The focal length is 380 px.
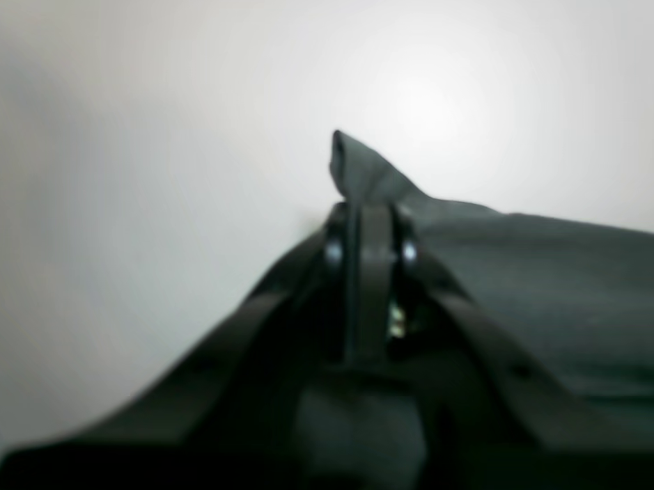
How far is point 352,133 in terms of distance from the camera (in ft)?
0.552

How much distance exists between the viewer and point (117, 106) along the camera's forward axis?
19.0 cm

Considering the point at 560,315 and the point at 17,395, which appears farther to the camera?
the point at 17,395

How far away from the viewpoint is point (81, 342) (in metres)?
0.194

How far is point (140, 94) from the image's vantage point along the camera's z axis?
0.187 metres

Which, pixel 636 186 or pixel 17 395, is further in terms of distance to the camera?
pixel 17 395

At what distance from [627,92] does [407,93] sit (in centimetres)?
9.1

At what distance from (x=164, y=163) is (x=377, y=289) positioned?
0.133 metres

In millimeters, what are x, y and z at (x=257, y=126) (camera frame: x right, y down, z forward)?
(-31, -54, 177)

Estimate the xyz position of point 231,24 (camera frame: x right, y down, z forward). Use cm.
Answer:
(-4.3, -10.1, 17.9)

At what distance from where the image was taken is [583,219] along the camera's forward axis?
148mm

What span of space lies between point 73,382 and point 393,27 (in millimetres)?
226

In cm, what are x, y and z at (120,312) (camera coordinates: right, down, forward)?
(-9.8, 3.3, 19.0)

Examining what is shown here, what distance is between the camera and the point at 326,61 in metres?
0.170

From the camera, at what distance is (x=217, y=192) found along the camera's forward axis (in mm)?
180

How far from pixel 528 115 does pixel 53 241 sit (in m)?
0.229

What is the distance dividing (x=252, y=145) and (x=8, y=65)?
0.133 metres

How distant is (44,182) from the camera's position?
19.7cm

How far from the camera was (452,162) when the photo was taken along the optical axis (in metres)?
0.160

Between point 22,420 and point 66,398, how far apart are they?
28 mm
